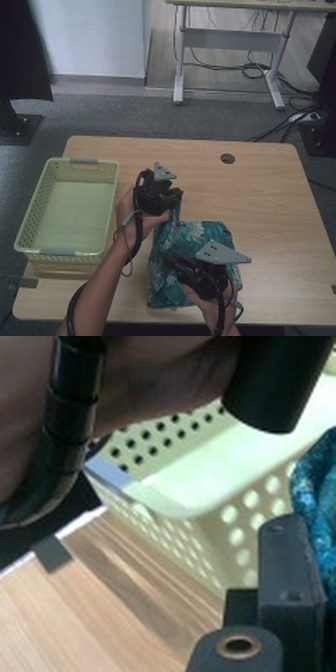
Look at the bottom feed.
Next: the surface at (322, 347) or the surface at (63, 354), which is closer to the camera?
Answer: That would be the surface at (63, 354).
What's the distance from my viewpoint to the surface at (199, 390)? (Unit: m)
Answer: Maybe 0.160 m.
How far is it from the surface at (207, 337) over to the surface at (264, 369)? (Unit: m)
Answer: They're about 0.022 m apart.
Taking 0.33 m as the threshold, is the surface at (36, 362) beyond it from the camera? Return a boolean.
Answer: False
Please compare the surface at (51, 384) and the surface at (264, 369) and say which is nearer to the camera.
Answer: That's the surface at (51, 384).
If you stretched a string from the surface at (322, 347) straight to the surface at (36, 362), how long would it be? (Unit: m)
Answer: 0.074 m
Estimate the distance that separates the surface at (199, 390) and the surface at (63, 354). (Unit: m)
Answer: Estimated: 0.048 m.
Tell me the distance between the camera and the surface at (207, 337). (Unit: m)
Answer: Roughly 0.138 m.
